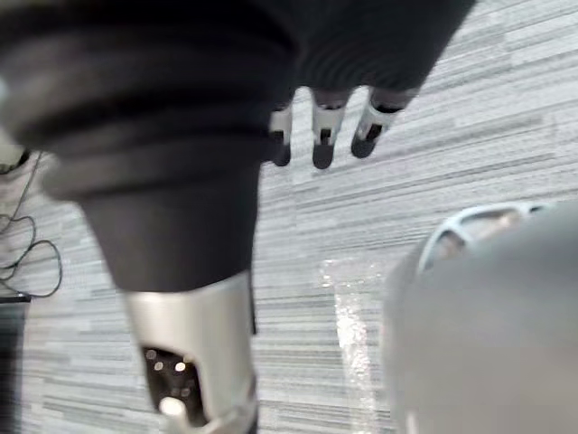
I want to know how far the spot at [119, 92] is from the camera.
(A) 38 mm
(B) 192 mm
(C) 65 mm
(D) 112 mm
A
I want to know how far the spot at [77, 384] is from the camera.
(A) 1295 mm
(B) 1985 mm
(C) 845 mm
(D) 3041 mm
C
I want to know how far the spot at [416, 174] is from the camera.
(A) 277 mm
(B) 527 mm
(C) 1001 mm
B
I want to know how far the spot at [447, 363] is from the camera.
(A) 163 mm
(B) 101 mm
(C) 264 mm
A
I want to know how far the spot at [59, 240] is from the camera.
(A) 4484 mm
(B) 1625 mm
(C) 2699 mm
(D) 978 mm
D
